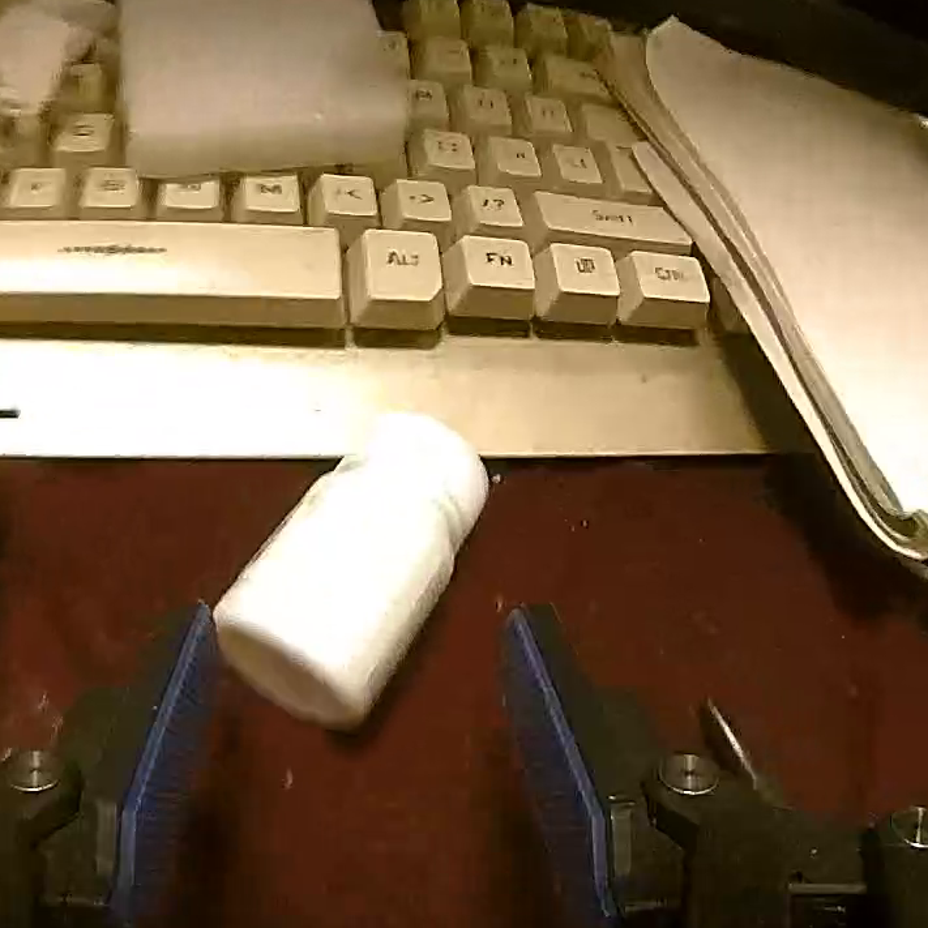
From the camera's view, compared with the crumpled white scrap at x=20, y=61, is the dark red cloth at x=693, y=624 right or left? right
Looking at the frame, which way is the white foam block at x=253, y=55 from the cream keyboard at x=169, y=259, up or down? up
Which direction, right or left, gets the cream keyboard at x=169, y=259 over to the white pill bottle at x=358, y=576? right
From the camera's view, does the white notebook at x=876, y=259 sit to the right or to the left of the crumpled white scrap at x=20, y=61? right
